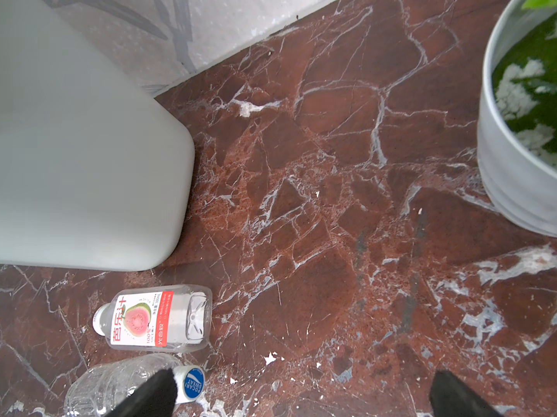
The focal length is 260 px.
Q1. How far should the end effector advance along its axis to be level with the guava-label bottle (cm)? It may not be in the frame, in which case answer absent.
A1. Roughly 14.6 centimeters.

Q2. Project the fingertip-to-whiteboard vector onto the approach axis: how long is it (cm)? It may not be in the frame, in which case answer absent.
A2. absent

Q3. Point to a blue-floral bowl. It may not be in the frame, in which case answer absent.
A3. absent

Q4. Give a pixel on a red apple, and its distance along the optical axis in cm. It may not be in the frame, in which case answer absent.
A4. absent

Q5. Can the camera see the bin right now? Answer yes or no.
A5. Yes.

